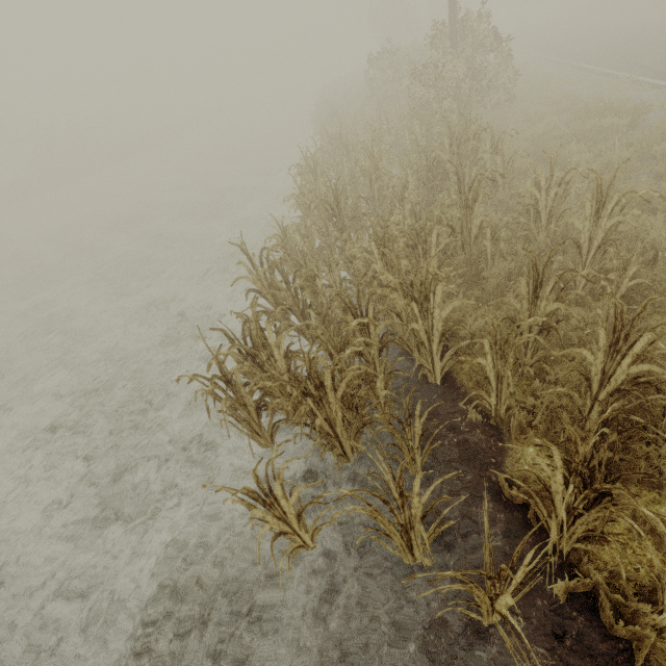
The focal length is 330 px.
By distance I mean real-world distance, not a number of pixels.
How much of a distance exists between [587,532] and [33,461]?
7.47 metres

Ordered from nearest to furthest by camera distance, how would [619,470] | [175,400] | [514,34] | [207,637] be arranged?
1. [619,470]
2. [207,637]
3. [175,400]
4. [514,34]

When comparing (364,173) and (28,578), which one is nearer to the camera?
(28,578)

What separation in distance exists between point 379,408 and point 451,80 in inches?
471

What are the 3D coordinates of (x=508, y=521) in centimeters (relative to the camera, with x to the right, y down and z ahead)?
(166, 179, 315)

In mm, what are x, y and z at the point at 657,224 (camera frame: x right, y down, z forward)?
(4746, -1592, 4875)

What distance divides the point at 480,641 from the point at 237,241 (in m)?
10.8

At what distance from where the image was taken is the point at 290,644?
9.62 feet

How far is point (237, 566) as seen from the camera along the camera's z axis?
11.5 ft

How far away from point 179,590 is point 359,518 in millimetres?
2030

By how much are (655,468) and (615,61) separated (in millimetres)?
20694

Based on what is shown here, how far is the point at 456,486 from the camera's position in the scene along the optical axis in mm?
3514

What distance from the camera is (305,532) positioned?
338cm

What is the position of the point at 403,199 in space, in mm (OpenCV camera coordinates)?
(1456, -2772, 6902)

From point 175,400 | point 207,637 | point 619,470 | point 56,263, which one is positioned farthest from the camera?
point 56,263

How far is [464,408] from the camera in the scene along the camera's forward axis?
13.6 feet

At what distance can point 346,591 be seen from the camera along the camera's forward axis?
3.10m

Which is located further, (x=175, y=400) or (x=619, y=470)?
(x=175, y=400)

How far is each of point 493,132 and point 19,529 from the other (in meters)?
10.8

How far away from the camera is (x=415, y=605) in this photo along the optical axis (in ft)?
9.48

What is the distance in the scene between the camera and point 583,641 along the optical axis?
247 cm

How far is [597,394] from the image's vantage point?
125 inches
